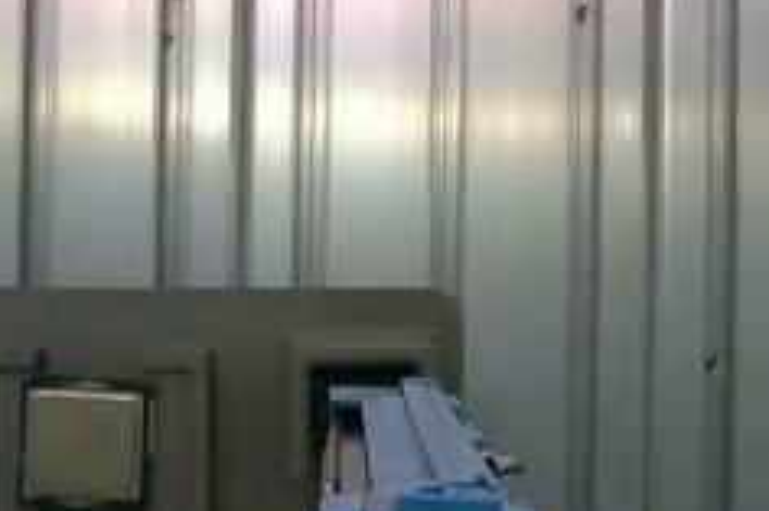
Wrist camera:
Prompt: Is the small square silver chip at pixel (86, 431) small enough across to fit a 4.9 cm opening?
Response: yes

